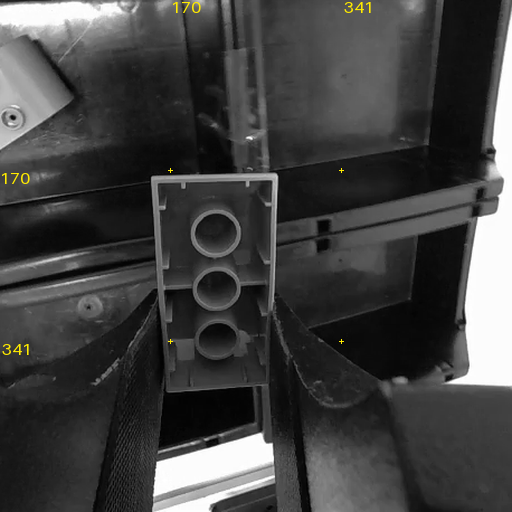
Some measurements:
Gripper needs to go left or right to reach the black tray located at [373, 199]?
Should be right.
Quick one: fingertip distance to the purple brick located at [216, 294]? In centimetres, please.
It measures 1 centimeter.
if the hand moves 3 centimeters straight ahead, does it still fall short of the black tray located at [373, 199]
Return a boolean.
true
